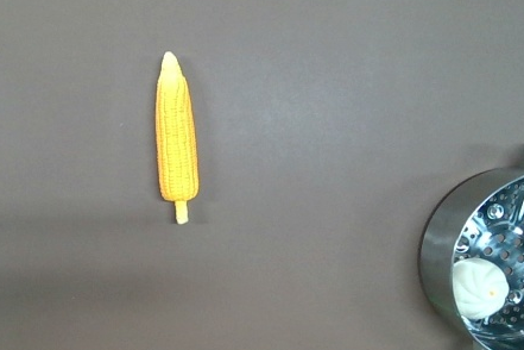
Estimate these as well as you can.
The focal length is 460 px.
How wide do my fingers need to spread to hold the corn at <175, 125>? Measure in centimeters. ~4.6 cm
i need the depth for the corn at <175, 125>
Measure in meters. ~0.550 m
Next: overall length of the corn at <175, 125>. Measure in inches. ~8.2 in
